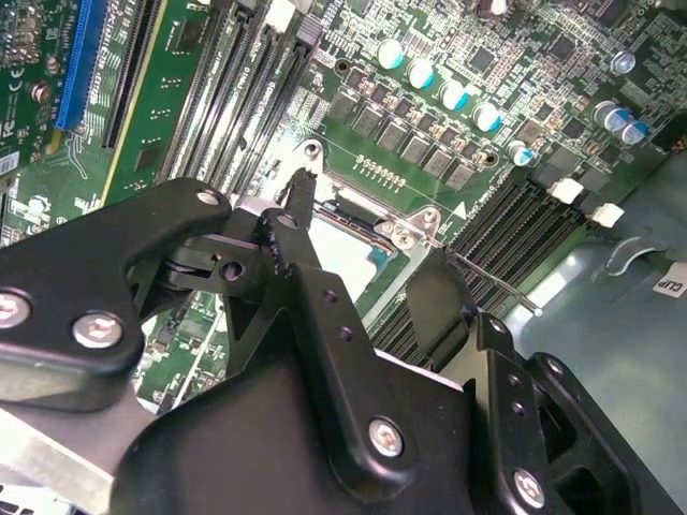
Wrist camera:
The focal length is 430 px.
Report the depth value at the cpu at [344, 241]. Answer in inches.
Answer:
About 7.1 in.
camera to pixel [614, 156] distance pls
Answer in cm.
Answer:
It's 16.0 cm away.
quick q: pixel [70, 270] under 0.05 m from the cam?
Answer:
no
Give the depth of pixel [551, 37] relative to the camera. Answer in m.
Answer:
I'd say 0.140 m.
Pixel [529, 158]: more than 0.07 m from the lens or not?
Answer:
yes
